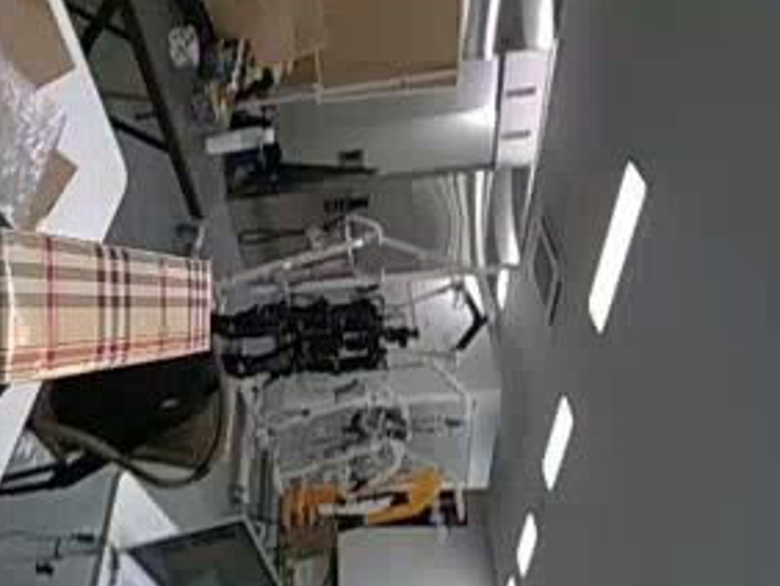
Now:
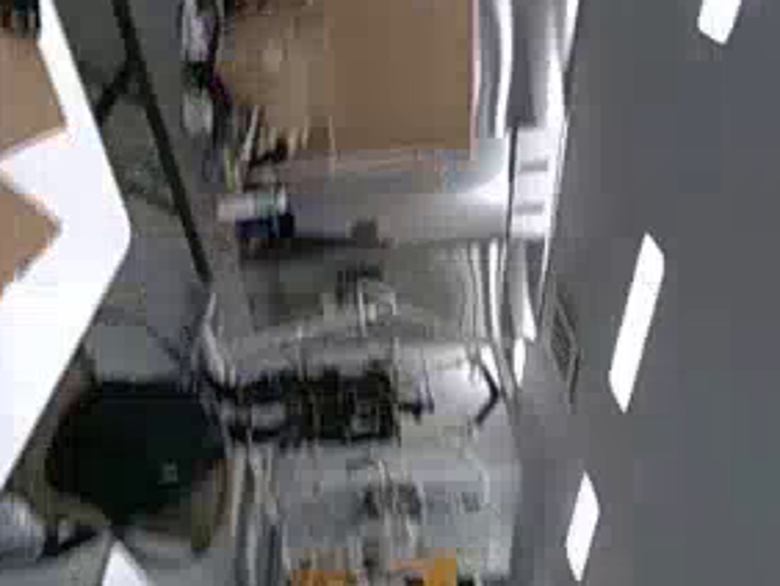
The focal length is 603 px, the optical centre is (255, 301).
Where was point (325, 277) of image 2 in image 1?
[312, 210]
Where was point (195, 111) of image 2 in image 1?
[181, 44]
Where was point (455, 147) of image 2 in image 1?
[443, 71]
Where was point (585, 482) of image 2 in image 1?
[562, 404]
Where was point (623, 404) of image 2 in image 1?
[600, 327]
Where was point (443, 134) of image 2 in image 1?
[431, 59]
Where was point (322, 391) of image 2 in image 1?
[310, 319]
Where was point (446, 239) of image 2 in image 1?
[432, 168]
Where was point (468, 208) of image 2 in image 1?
[456, 134]
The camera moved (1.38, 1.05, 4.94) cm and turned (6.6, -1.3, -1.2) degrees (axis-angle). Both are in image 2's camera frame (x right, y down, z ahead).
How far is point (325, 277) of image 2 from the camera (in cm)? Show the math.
Same point in image 1: (312, 210)
Lens distortion: small
Corrected for the turn = (312, 210) rotated by (-6.6, 1.3, 1.2) degrees = (326, 281)
Disparity in y = 281 − 277 = 4 px, too small to triangulate
Depth ≈ 521.6 cm
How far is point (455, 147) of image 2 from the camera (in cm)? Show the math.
Same point in image 1: (443, 71)
Lens distortion: small
Corrected for the turn = (443, 71) rotated by (-6.6, 1.3, 1.2) degrees = (455, 150)
Disparity in y = 150 − 147 = 3 px, too small to triangulate
Depth ≈ 363.8 cm
